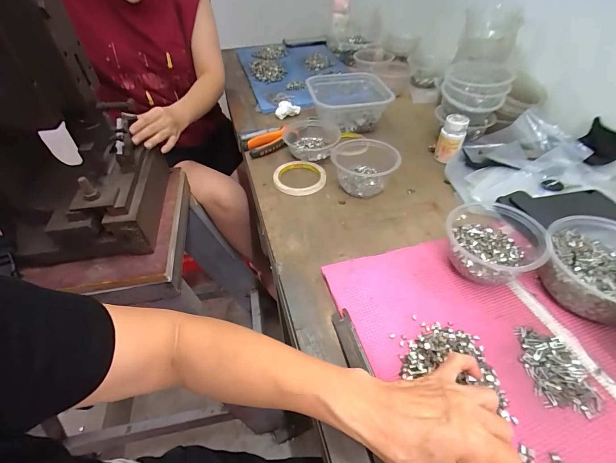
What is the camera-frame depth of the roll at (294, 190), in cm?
58.9
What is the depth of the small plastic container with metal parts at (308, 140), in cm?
64.3
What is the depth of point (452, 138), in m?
0.579
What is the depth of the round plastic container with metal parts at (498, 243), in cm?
41.3
